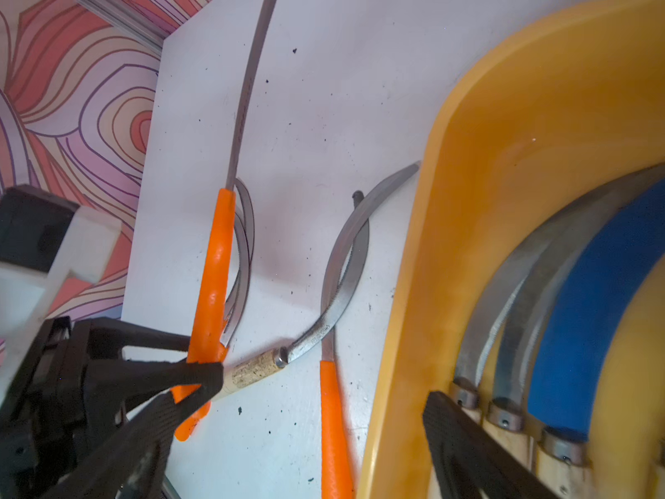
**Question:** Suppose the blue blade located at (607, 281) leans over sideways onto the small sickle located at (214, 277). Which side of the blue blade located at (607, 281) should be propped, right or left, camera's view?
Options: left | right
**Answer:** left

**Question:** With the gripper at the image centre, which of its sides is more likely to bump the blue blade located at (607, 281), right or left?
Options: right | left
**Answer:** right

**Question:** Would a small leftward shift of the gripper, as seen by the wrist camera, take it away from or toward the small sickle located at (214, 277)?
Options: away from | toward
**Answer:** toward

